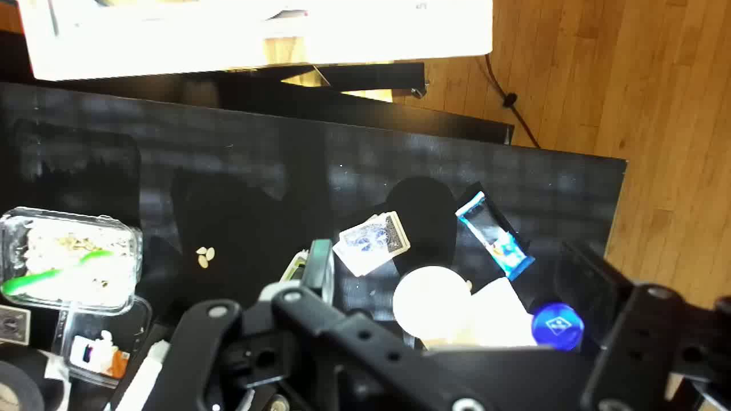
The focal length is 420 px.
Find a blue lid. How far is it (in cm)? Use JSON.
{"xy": [558, 326], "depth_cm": 67.2}
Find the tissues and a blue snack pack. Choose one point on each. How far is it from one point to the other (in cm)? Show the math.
Tissues: pixel (145, 374), depth ≈ 64.2 cm
Blue snack pack: pixel (495, 235), depth ≈ 65.0 cm
Offset across the image ≈ 57.8 cm
Depth offset = 65.0 - 64.2 = 0.8 cm
Straight-line distance = √(offset across the image² + depth offset²) = √(57.8² + 0.8²) = 57.8 cm
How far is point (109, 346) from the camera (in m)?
0.711
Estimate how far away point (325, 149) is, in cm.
63.1
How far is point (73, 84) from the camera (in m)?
0.647
